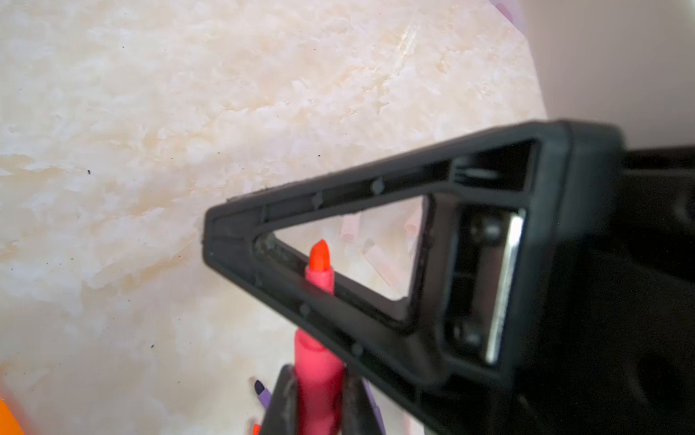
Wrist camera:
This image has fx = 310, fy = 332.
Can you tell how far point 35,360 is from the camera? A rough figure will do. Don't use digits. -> Seventeen centimetres.
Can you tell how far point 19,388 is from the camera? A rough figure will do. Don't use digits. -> Seventeen centimetres.
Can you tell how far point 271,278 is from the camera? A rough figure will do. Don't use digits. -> Eight centimetres.
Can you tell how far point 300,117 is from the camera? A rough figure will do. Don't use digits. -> Thirty-two centimetres.
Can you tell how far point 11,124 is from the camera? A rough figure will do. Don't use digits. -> Twenty-two centimetres.
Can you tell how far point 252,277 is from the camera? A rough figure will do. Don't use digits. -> Eight centimetres.
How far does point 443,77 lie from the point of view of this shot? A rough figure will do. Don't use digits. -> Forty-four centimetres.
